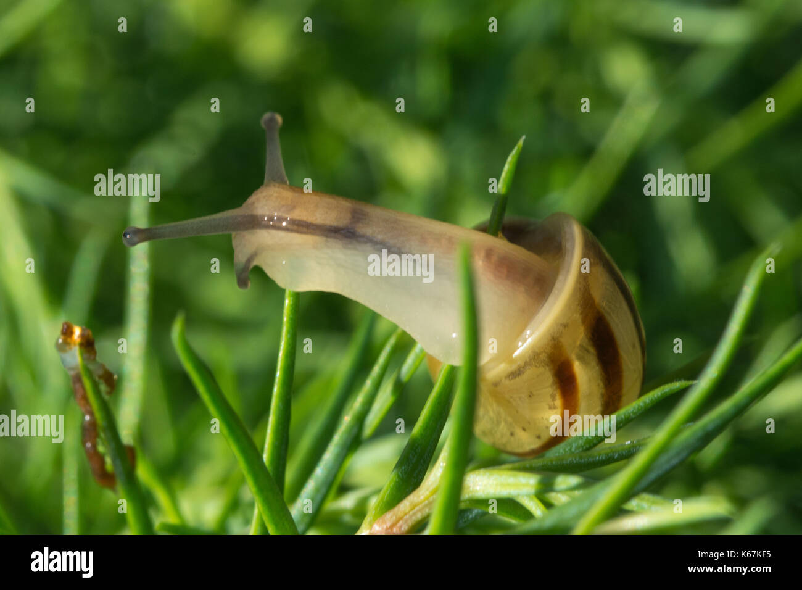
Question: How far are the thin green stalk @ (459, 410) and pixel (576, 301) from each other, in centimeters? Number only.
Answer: 3.6

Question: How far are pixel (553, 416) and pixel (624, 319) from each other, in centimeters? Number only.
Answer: 1.3

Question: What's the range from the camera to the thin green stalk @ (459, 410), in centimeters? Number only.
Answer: 7.2

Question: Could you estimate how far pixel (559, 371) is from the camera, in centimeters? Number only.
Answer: 10.5

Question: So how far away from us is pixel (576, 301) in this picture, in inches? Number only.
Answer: 4.1

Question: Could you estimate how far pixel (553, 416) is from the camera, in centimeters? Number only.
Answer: 10.6

